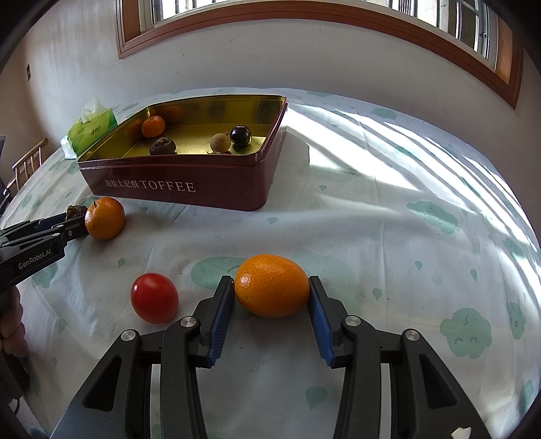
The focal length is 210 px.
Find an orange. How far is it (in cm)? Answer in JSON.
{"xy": [271, 285], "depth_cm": 9.8}
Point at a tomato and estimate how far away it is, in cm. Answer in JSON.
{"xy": [155, 296], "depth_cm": 9.8}
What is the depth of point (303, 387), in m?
0.09
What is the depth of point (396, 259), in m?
0.14
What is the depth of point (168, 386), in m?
0.04
